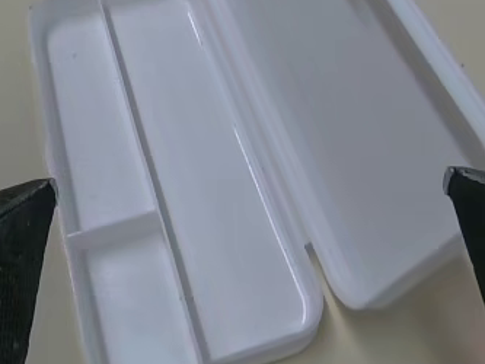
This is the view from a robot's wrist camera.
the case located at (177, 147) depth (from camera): 245mm.
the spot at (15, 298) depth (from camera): 81mm.
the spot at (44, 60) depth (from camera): 263mm.
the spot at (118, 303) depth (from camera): 214mm.
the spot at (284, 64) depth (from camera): 225mm.
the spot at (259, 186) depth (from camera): 239mm.
